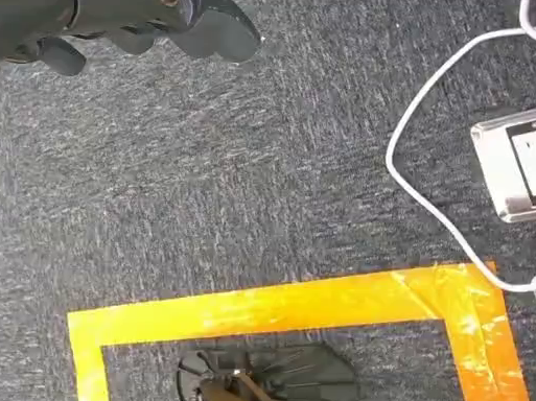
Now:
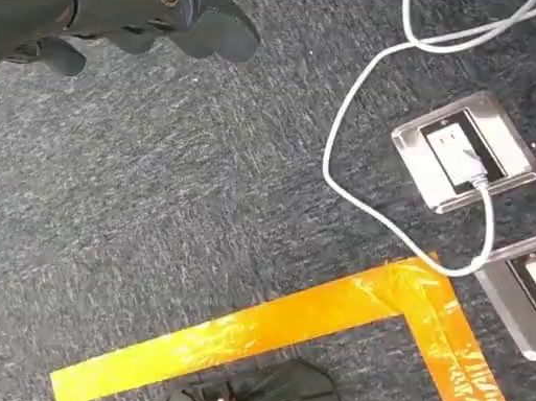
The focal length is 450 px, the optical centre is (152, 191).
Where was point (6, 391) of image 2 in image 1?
[22, 322]
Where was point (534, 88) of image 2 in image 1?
out of view
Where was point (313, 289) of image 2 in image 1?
[351, 278]
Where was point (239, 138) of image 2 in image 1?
[300, 108]
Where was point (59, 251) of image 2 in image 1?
[91, 195]
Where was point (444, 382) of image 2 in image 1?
[473, 394]
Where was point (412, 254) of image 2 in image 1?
[466, 259]
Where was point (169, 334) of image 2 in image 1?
[193, 296]
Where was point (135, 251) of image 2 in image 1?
[170, 208]
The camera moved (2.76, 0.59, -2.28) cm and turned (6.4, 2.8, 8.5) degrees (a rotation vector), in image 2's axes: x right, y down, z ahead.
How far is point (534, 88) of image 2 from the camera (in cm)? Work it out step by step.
Same point in image 1: out of view, so can't triangulate
Depth ≈ 45.4 cm
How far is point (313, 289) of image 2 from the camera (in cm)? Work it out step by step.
Same point in image 1: (351, 278)
Lens distortion: small
Without the rotation = (351, 278) rotated by (-6.4, -2.8, -8.5) degrees = (344, 300)
Disparity in x = 344 - 313 = 31 px
Pixels from centre = 344 - 152 = 192 px
Depth = (focal length · move right - pixels from centre · move ahead) / disparity = (450 · 2.76 - 192 · (-2.28)) / 31 = (1242 - (-437.76)) / 31 = 1679.76 / 31 = 54.2 cm
